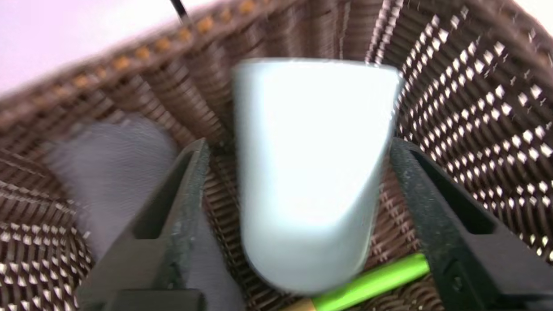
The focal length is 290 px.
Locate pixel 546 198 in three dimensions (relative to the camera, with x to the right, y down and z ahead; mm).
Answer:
(122, 19, 129)

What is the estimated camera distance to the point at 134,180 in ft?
0.485

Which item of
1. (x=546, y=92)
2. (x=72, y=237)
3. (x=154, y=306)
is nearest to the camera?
(x=154, y=306)

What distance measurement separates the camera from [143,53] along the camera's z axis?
0.428 feet

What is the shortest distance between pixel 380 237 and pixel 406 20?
0.130 metres

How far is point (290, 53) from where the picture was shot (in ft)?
0.540

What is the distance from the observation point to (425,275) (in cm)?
17.0

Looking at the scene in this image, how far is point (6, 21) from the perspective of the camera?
0.104 metres

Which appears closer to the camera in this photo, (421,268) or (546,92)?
(546,92)

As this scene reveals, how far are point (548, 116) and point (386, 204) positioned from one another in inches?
3.83

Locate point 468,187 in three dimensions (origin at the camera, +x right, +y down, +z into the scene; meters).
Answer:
(0.112, 0.019, 0.167)

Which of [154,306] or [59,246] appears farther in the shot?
[59,246]

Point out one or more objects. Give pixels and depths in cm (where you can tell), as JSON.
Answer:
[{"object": "pasta spoon", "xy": [372, 283], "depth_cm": 16.6}, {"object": "cup", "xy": [312, 175]}, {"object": "dark grey rolled towel", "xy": [112, 175], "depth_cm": 14.8}]

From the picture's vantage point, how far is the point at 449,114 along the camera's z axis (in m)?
0.161

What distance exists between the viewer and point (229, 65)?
152 mm

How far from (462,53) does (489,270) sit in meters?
0.112

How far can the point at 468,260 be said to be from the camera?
3.04 inches

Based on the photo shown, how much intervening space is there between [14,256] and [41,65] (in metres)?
0.110
